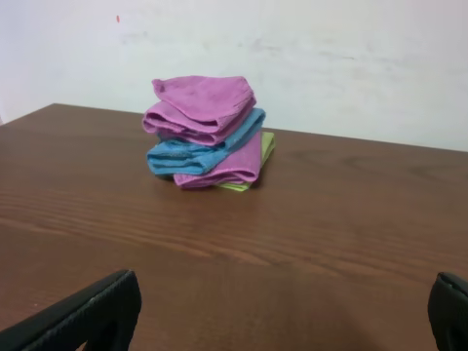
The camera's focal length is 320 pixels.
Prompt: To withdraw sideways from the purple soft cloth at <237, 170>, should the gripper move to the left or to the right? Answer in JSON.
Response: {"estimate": "right"}

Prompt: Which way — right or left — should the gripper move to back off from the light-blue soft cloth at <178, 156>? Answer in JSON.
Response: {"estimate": "right"}

